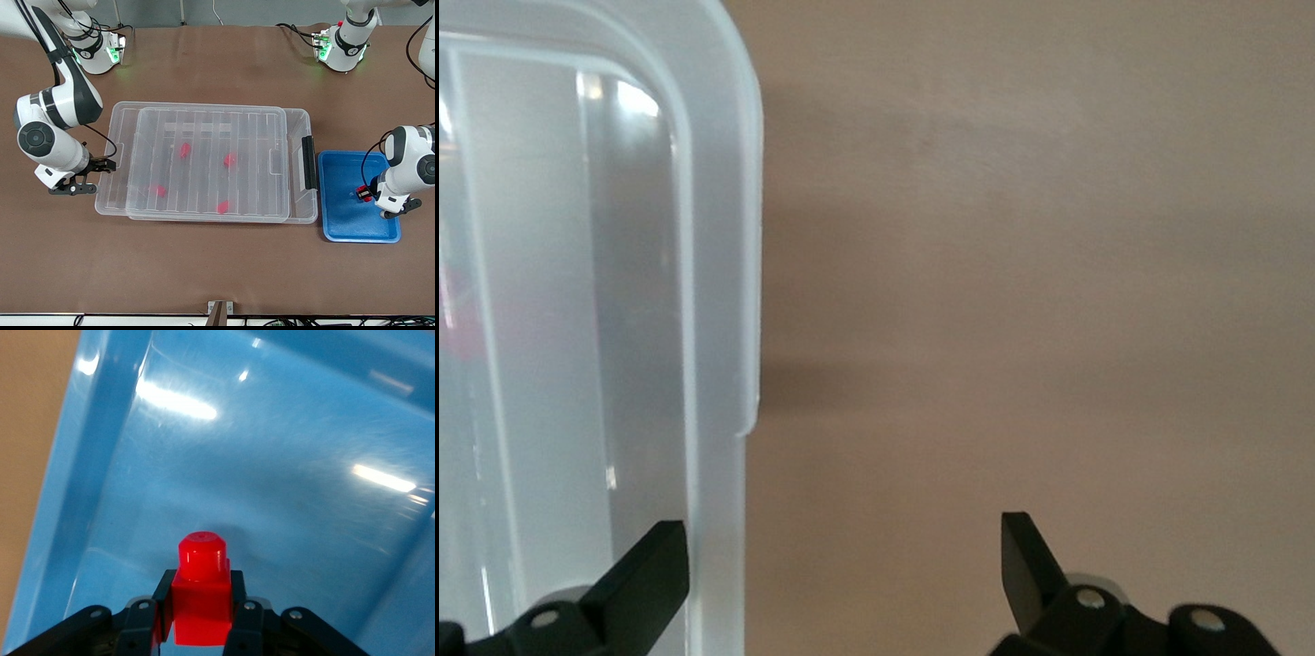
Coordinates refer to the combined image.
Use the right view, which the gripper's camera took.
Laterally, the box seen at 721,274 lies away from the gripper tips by 38 mm left.
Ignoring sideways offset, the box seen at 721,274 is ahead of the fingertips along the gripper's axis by 9 mm.
